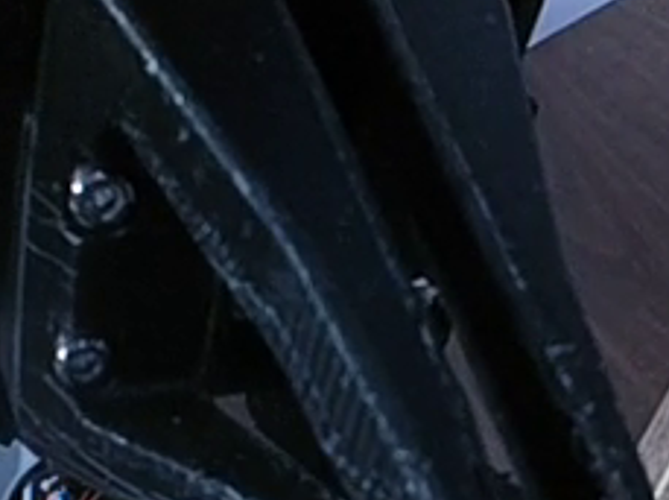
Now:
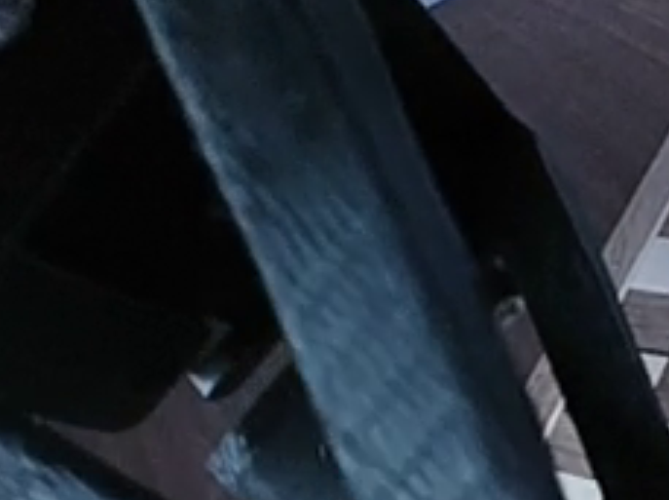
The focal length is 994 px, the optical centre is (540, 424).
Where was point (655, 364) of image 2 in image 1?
out of view
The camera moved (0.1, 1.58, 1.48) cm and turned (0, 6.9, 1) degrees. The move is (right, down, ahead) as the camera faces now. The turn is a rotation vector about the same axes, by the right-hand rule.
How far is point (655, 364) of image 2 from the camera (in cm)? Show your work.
Match in image 1: out of view, so can't triangulate
Depth by eye ≈ 36.8 cm
